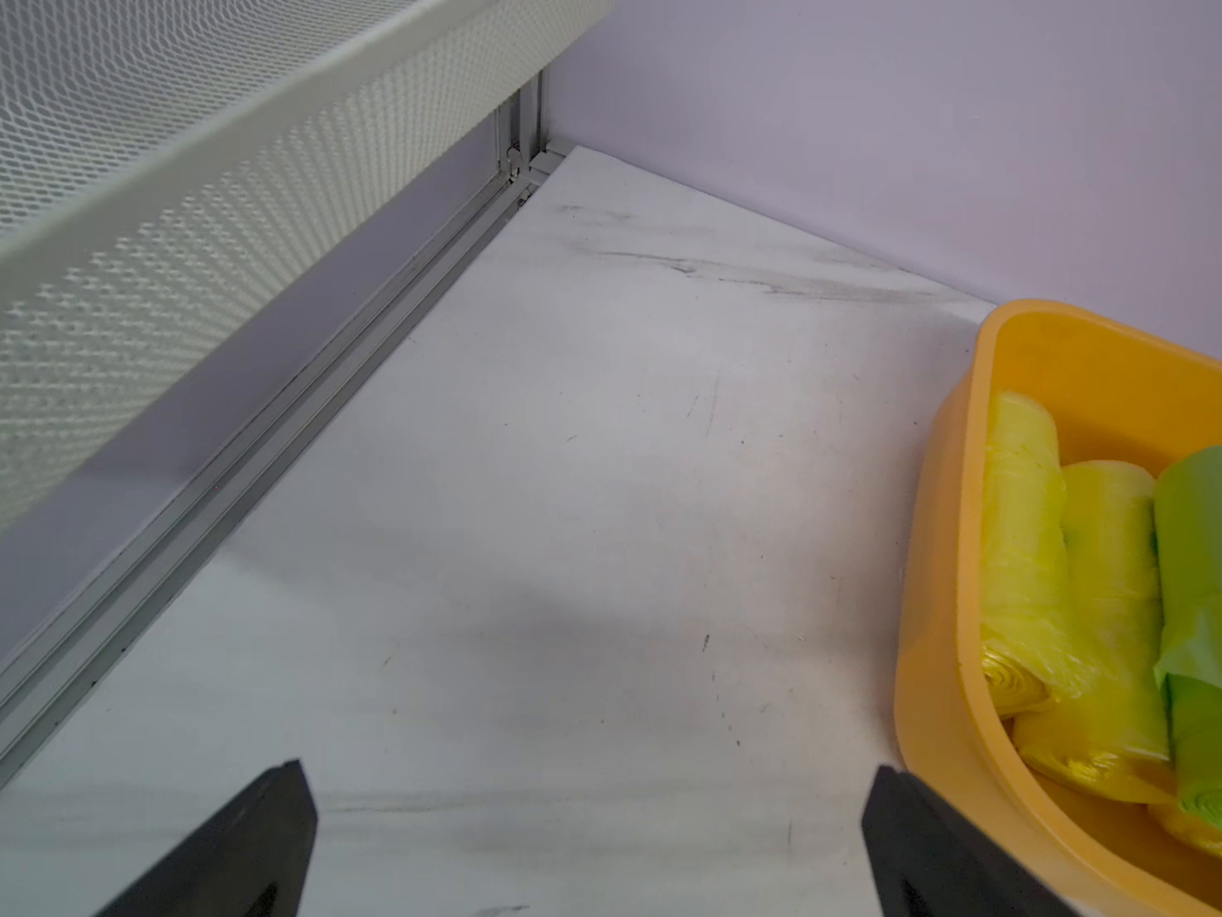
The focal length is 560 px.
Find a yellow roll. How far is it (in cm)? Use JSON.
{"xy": [1094, 742], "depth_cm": 19.1}
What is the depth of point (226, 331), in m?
0.116
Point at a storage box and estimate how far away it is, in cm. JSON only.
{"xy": [1143, 401], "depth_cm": 28.4}
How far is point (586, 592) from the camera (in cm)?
24.3
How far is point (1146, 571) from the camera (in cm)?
21.9
